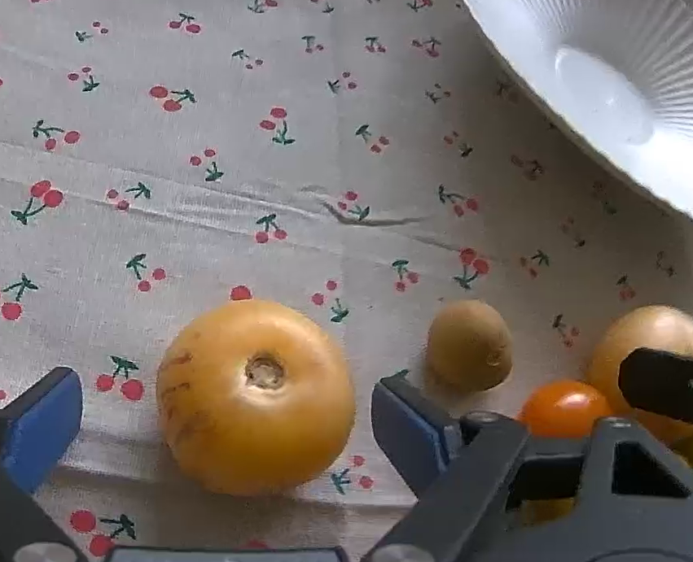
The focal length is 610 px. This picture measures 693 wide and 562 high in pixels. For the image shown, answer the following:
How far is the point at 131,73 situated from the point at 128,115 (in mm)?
23

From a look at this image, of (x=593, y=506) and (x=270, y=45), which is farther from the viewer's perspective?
(x=270, y=45)

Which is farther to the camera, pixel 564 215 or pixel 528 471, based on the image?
pixel 564 215

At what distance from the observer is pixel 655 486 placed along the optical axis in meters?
0.08

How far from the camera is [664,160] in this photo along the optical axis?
0.28 meters

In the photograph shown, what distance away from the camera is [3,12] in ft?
0.70

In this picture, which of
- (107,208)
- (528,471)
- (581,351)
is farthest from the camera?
(581,351)

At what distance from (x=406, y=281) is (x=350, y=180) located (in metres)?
0.04

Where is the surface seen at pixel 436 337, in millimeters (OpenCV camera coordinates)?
(28, 18, 189)

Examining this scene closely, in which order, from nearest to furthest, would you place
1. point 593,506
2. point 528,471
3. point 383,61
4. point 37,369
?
point 593,506
point 528,471
point 37,369
point 383,61

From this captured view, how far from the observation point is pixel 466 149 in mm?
249

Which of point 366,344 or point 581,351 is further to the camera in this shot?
point 581,351

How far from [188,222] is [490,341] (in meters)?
0.10

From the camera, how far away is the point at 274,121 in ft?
0.74

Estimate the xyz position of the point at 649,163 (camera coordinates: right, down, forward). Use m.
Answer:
(0.154, -0.054, 0.272)

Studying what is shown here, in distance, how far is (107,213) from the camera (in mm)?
186

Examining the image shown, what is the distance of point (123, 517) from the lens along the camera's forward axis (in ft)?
0.48

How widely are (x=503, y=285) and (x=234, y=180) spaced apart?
106 mm

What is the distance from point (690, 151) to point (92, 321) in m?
0.29

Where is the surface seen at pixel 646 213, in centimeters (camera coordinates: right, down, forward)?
(14.8, -3.0, 26.9)

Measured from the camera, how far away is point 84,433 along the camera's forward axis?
0.15 meters

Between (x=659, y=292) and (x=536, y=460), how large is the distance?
191 mm

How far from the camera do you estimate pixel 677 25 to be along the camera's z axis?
12.41 inches
